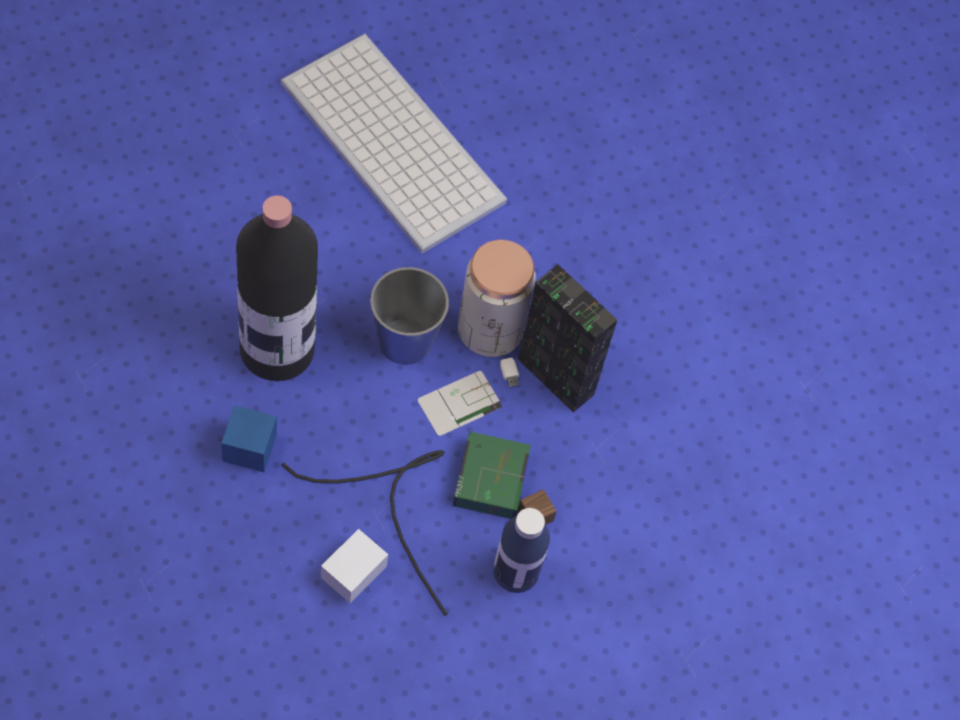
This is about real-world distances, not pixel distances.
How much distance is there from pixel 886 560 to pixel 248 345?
772 mm

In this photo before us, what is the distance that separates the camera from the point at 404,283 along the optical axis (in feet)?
7.670

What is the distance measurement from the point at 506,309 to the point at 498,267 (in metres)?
0.049

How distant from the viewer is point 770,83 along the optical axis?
2609 millimetres

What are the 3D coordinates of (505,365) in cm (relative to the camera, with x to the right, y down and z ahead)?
(3.0, 0.6, 237.1)

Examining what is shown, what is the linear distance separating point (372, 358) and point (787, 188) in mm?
582

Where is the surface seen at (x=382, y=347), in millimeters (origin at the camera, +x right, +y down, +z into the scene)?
(-114, -15, 2353)

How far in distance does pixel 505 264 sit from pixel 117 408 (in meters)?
0.477

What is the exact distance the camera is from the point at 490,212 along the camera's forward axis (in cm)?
247.6

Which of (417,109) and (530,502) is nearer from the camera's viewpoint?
(530,502)

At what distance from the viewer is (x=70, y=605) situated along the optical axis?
2.195 m

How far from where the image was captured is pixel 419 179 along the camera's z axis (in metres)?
2.472

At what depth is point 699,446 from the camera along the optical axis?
7.724ft

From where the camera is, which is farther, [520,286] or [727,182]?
[727,182]

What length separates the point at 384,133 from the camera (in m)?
2.503

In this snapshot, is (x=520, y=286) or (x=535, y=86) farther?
(x=535, y=86)

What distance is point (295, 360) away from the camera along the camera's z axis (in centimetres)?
231.2

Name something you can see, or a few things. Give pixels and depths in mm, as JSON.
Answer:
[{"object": "box", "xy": [491, 475], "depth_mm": 2282}]
